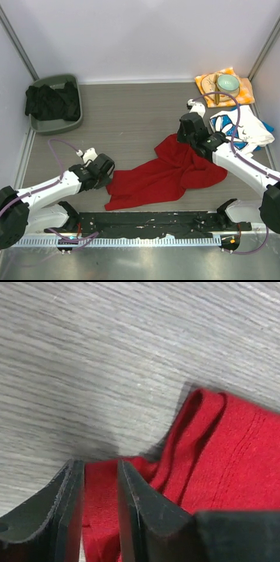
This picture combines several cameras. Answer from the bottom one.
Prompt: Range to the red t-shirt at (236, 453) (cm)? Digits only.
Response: 16.3

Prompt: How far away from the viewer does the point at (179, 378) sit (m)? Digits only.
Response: 0.148

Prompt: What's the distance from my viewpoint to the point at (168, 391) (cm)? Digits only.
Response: 14.9

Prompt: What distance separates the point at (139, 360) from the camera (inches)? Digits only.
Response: 5.5

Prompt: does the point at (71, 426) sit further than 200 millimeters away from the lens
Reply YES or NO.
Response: NO

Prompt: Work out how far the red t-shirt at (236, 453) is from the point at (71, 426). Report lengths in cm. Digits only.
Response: 8.1

